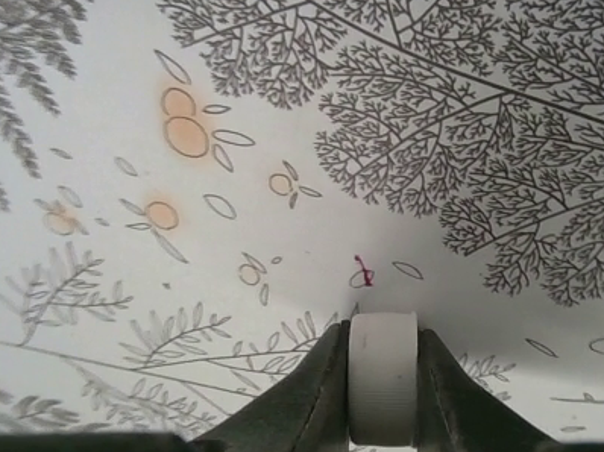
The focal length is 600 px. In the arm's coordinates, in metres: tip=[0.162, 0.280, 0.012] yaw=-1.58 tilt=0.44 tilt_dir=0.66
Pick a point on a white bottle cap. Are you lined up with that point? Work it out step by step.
White bottle cap: at (384, 390)
Spot straight below the gripper: (383, 339)
Gap right in the picture ≈ 0.005 m
Gap up in the picture ≈ -0.003 m
Picture right, in the arm's axes = (cos(yaw), sin(yaw)) = (cos(-1.58), sin(-1.58)) = (-0.009, -1.000)
Picture up, in the arm's axes = (-sin(yaw), cos(yaw)) = (1.000, -0.009)
Move = gap right * picture right + gap up * picture up = 0.005 * (-0.009, -1.000) + (-0.003) * (1.000, -0.009) = (-0.003, -0.005) m
New position = tip + move = (0.162, 0.280) + (-0.003, -0.005) = (0.159, 0.275) m
Distance to move = sqrt((-0.003)^2 + (-0.005)^2) = 0.006 m
Lined up (within 0.02 m)? 0.006 < 0.02, so yes
